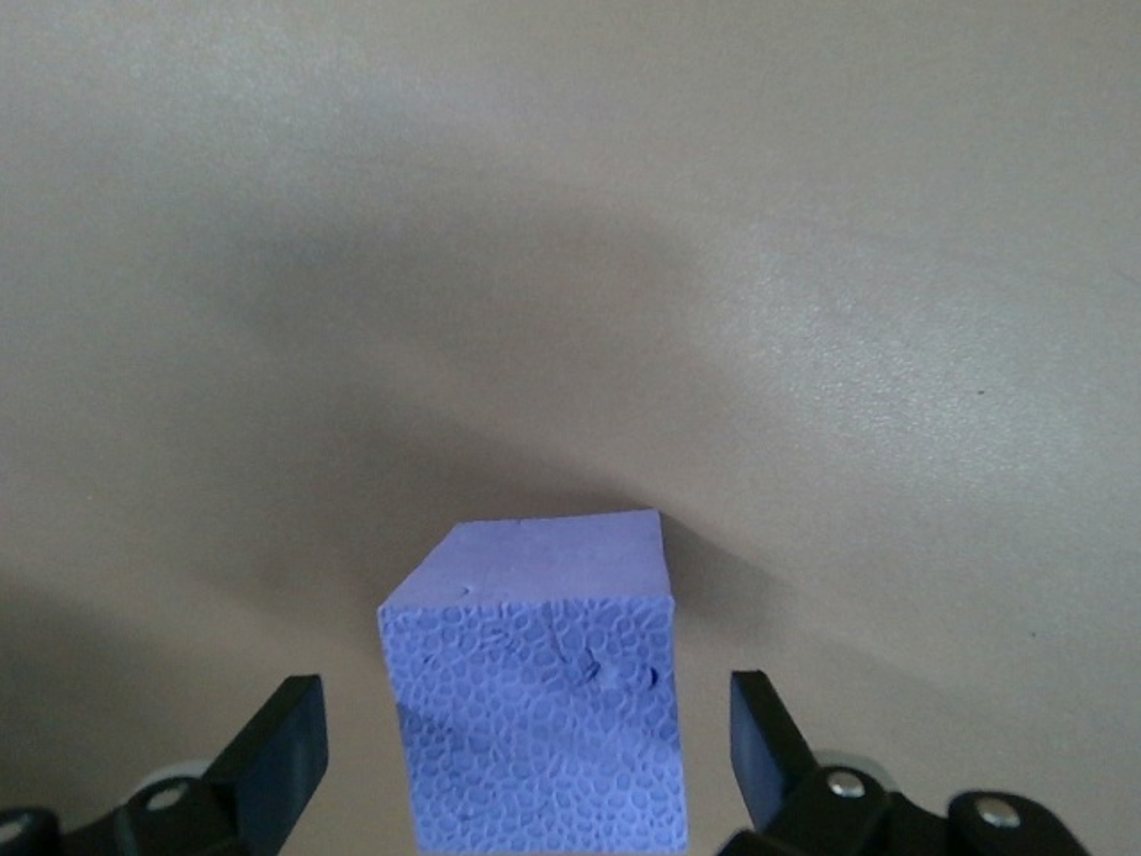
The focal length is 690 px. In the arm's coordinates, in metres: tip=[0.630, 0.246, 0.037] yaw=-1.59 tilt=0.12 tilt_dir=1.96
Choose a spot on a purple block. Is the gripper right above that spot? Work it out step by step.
Purple block: at (528, 633)
Spot straight below the gripper: (529, 682)
Error right in the image ≈ 0.005 m
Error up in the image ≈ 0.025 m
Image right, in the arm's axes = (cos(yaw), sin(yaw)) = (cos(-1.59), sin(-1.59)) = (-0.019, -1.000)
Image up, in the arm's axes = (-sin(yaw), cos(yaw)) = (1.000, -0.019)
Move = error right × image right + error up × image up = 0.005 × (-0.019, -1.000) + 0.025 × (1.000, -0.019) = (0.025, -0.005) m
Goal = tip + move = (0.630, 0.246) + (0.025, -0.005) = (0.655, 0.241) m
Length of the move = √(0.025² + (-0.005)²) = 0.025 m
Lined up (within 0.02 m)? 0.025 ≥ 0.02, so no
